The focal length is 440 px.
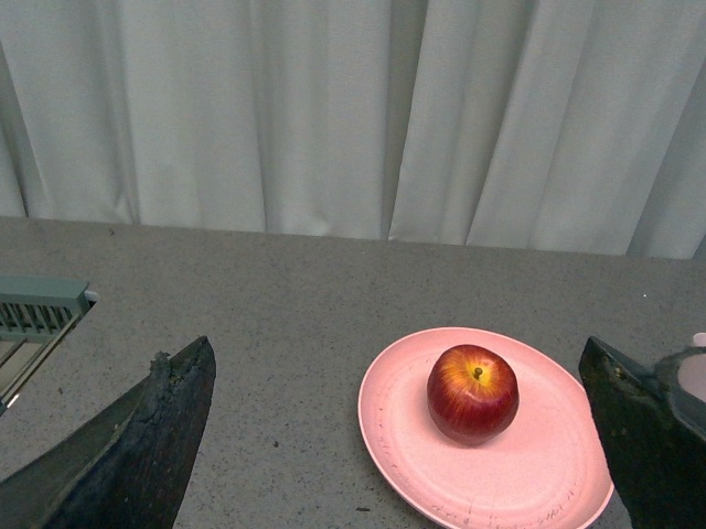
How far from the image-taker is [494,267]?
0.67m

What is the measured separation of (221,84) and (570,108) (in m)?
0.48

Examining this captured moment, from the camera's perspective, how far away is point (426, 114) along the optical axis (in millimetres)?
593

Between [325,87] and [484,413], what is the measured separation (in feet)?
1.50

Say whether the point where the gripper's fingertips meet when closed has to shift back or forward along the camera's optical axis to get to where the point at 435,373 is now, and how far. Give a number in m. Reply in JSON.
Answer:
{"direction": "forward", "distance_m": 0.281}

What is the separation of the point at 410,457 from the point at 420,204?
0.40 metres

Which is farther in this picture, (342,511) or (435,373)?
(435,373)

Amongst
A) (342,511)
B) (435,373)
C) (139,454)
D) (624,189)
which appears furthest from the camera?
(624,189)

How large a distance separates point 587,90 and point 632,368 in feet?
2.03

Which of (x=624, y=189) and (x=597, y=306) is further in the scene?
(x=624, y=189)

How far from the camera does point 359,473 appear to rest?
37.4cm

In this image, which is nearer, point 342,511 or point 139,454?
point 139,454

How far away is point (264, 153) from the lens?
2.175 ft

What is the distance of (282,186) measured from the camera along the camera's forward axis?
689 millimetres

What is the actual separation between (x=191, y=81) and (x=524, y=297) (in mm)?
543

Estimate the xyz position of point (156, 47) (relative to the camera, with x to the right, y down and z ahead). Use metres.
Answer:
(-0.258, -0.294, 0.574)

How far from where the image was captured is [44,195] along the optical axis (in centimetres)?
71.1

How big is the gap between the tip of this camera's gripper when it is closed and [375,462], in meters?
0.28

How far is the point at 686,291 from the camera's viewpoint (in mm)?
645

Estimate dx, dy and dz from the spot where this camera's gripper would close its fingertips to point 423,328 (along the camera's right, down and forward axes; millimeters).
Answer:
(76, 52, 435)

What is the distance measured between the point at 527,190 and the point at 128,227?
0.63 meters

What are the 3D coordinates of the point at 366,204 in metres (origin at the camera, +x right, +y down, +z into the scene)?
(0.023, -0.104, 0.686)

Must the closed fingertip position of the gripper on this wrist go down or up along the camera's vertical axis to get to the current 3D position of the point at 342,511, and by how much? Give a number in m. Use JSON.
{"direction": "down", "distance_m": 0.172}

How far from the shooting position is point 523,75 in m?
0.56

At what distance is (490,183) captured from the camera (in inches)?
25.29

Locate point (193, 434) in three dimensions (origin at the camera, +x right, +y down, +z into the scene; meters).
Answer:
(-0.032, 0.033, 0.088)

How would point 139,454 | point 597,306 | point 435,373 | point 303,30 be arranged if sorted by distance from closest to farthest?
point 139,454
point 435,373
point 303,30
point 597,306
